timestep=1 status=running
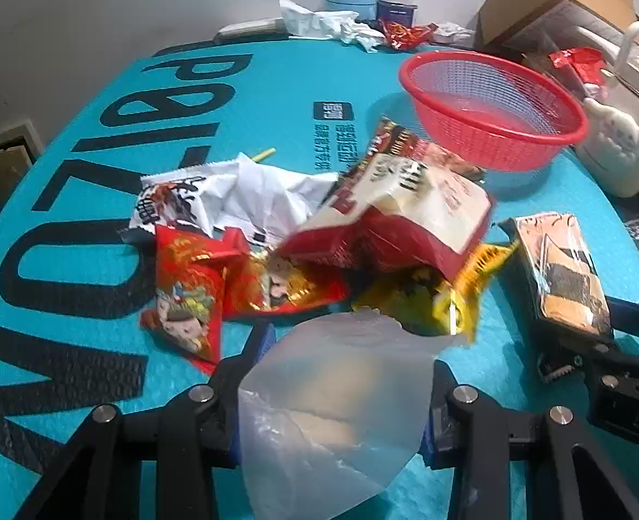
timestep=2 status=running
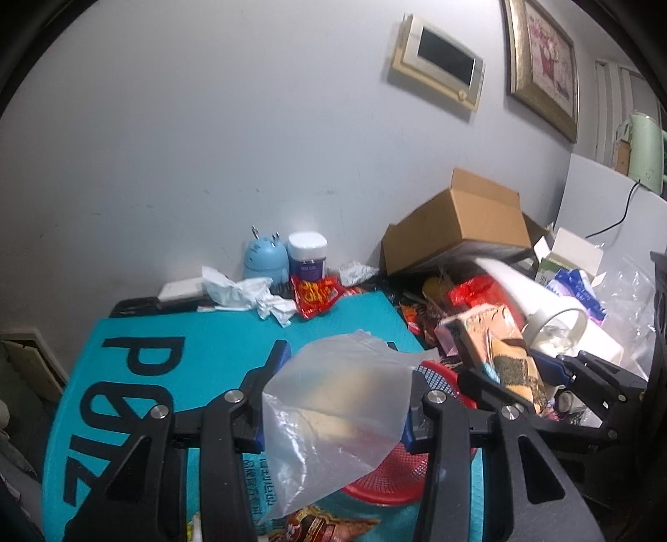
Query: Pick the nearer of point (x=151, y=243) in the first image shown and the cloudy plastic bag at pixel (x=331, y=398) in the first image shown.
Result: The cloudy plastic bag at pixel (x=331, y=398) in the first image shown is nearer.
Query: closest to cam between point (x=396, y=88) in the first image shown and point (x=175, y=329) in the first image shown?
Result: Point (x=175, y=329) in the first image shown is in front.
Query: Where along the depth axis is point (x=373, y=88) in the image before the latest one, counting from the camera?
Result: The depth is 33.4 cm.
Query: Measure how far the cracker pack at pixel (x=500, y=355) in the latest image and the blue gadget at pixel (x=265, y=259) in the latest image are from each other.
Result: They're about 37.8 cm apart.
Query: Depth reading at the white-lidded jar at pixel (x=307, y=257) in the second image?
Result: Close to 45.6 cm.
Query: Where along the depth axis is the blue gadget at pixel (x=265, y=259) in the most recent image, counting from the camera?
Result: The depth is 42.7 cm.
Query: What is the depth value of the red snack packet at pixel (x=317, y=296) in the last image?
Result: It's 43.1 cm away.
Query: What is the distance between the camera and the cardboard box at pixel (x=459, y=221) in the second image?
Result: Approximately 34.0 cm.
